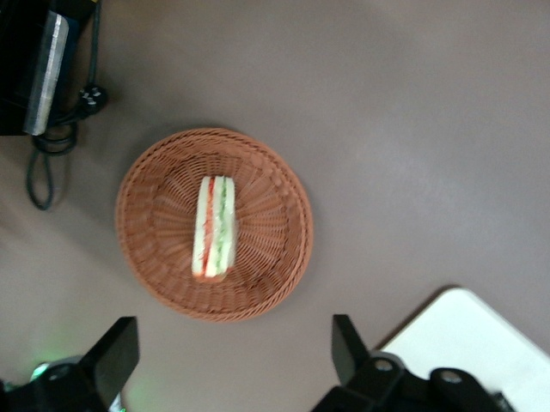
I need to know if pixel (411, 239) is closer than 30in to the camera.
yep
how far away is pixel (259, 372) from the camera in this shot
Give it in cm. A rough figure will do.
~60cm
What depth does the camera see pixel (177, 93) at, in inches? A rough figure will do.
~20in
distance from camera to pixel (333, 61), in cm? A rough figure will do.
~47cm
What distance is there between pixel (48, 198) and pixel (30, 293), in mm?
~191mm
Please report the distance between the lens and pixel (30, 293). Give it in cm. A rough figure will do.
~60cm
